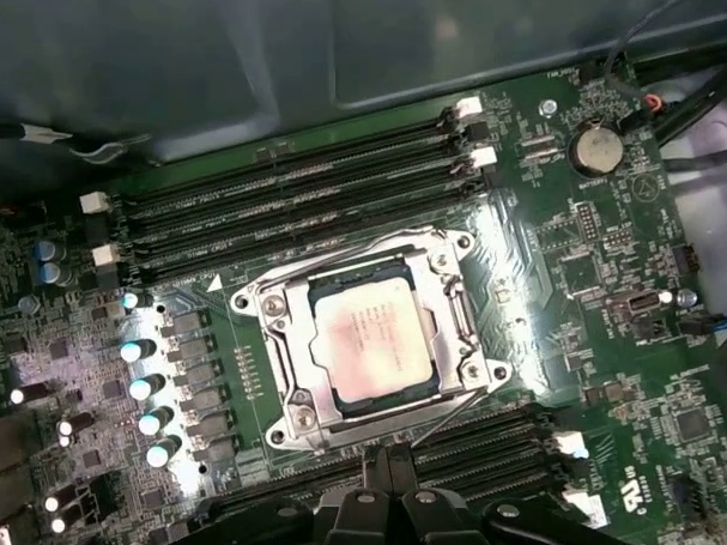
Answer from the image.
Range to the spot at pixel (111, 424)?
185 mm
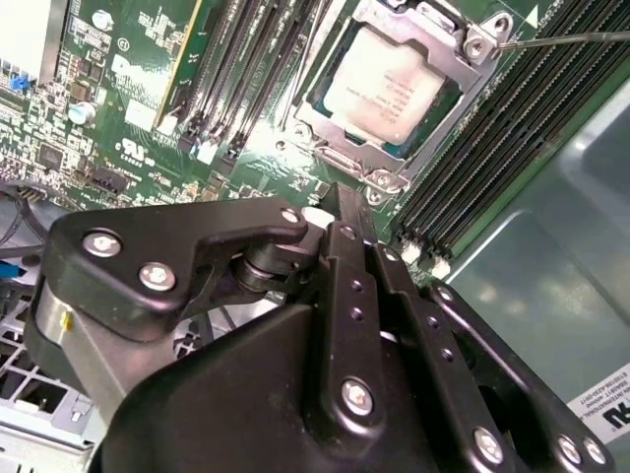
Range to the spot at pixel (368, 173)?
196 mm
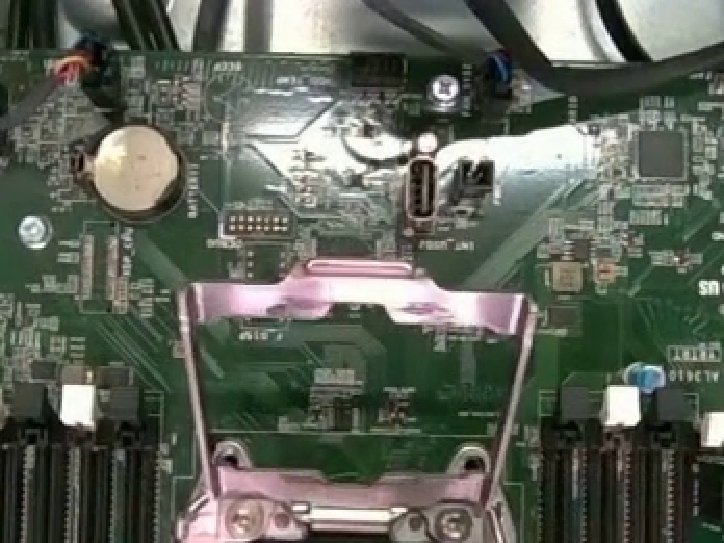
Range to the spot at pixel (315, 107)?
199 mm
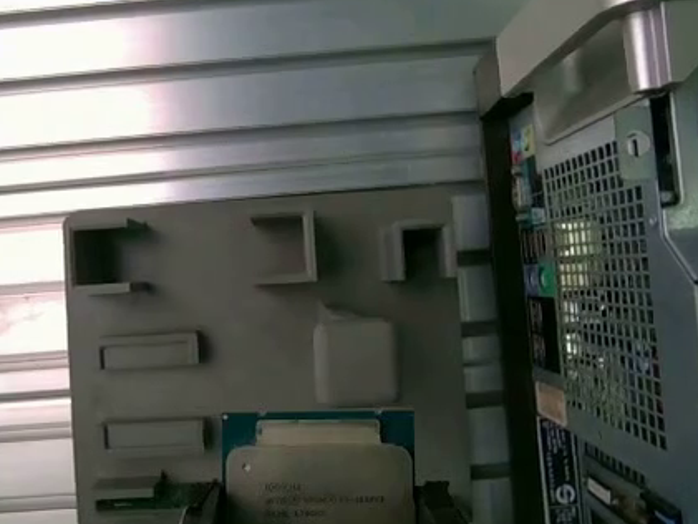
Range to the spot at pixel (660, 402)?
240 mm
